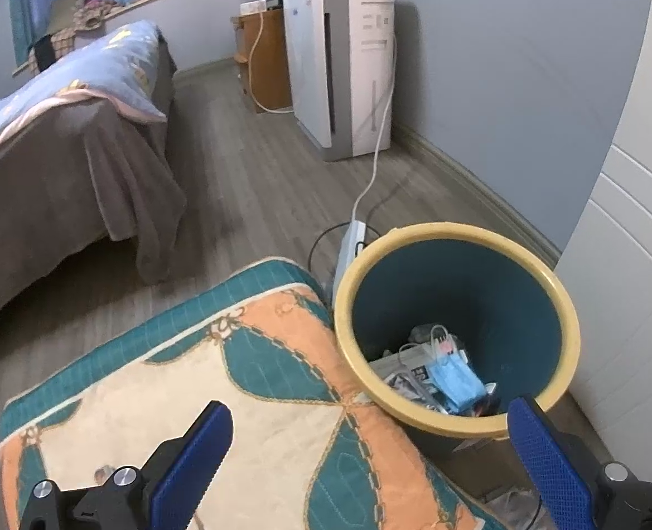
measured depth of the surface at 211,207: 38.0 in.
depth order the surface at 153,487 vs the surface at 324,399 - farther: The surface at 324,399.
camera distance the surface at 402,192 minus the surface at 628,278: 24.0 in.
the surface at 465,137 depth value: 31.8 in.
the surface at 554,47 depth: 17.2 in.
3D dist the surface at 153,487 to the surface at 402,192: 36.8 in.
